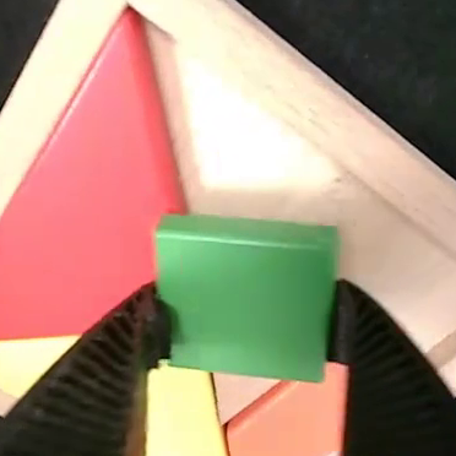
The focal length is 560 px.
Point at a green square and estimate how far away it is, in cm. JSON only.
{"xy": [247, 285], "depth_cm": 11.9}
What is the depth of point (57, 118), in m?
0.113
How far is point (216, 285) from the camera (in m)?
0.119
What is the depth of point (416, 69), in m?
0.112
